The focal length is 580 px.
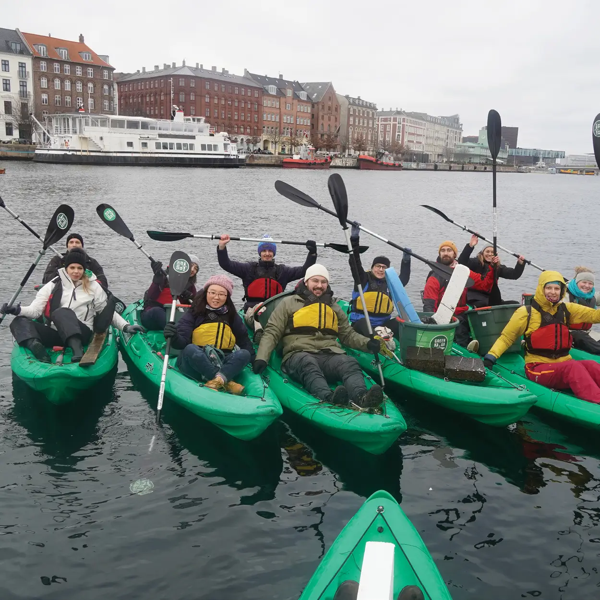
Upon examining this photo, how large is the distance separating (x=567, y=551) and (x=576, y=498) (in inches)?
37.4

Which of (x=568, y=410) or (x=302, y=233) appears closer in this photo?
(x=568, y=410)

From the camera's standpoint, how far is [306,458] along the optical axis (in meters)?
6.90

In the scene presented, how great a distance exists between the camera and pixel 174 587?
4828mm

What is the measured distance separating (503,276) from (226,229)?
19.0 metres

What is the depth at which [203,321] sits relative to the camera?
302 inches

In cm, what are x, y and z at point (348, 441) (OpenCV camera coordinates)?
(55, 162, 665)

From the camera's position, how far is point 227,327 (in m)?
7.64

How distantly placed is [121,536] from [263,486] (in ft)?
5.16

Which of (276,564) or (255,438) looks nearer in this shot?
(276,564)

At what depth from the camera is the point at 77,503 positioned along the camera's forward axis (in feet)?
19.2

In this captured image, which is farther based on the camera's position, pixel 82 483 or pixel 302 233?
pixel 302 233

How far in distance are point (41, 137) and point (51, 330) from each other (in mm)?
75052

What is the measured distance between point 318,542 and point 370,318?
14.7 feet

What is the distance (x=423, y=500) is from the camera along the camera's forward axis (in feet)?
20.0

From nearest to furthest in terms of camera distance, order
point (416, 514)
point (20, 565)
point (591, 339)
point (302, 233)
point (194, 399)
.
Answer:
point (20, 565) → point (416, 514) → point (194, 399) → point (591, 339) → point (302, 233)

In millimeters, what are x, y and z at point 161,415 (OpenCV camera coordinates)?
(-1895, 1580, 7934)

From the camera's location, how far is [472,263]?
1023cm

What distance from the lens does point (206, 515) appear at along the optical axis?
18.9 ft

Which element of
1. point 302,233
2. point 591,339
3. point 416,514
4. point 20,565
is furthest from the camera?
point 302,233

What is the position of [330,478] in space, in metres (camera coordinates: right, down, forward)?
(0.34, 1.99, 6.47)

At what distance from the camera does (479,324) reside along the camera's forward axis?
920 cm

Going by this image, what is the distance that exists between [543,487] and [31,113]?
8179 cm
